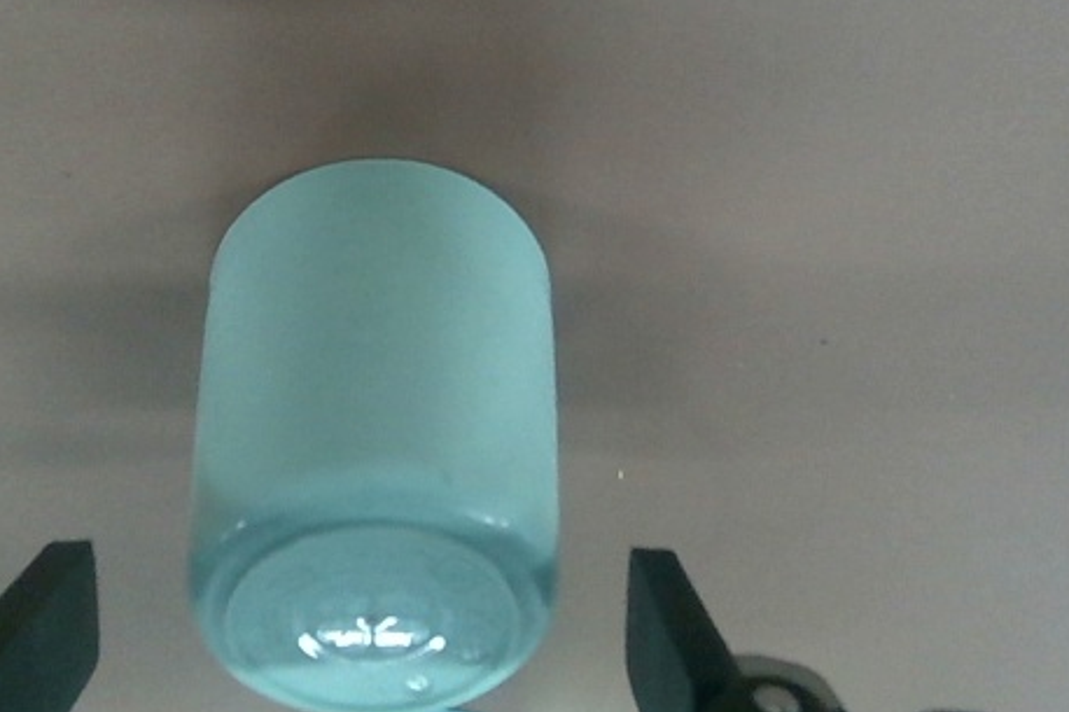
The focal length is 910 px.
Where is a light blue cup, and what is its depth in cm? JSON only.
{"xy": [374, 521], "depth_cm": 12.3}
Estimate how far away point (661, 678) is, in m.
0.126
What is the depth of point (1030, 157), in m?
0.191
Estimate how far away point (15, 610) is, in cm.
12.6
